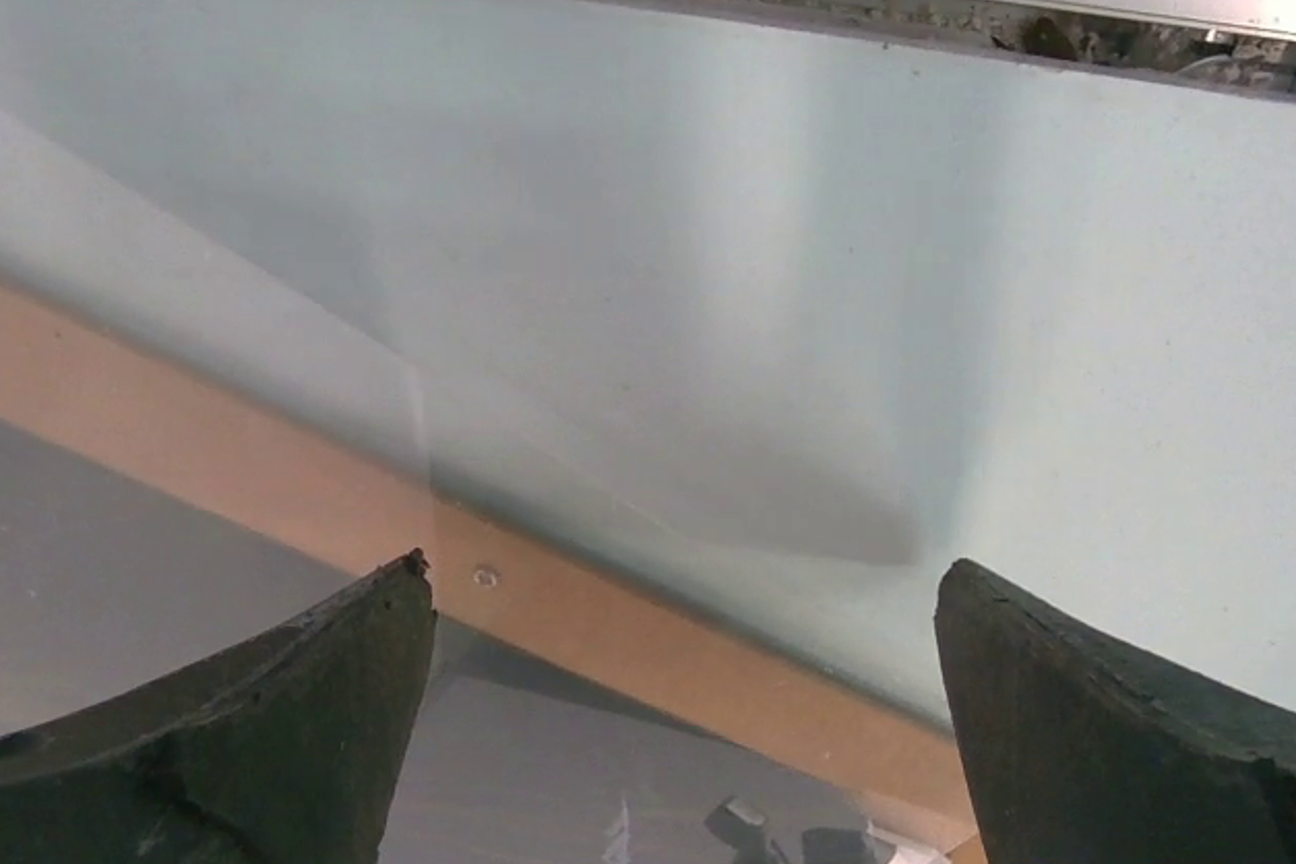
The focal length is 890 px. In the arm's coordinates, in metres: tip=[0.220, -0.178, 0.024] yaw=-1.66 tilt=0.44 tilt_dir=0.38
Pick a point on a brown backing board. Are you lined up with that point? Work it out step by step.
Brown backing board: pixel (222, 468)
Where the gripper would land: (697, 538)
Gap right in the picture ≈ -0.093 m
Gap up in the picture ≈ 0.005 m
Picture right, in the arm's axes = (cos(yaw), sin(yaw)) = (cos(-1.66), sin(-1.66)) = (-0.089, -0.996)
Picture up, in the arm's axes = (-sin(yaw), cos(yaw)) = (0.996, -0.089)
Move = gap right × picture right + gap up × picture up = -0.093 × (-0.089, -0.996) + 0.005 × (0.996, -0.089) = (0.013, 0.092) m
Target = tip + move = (0.220, -0.178) + (0.013, 0.092) = (0.233, -0.086) m
Distance to move = √(0.013² + 0.092²) = 0.093 m
Lined up (within 0.02 m)? 0.093 ≥ 0.02, so no
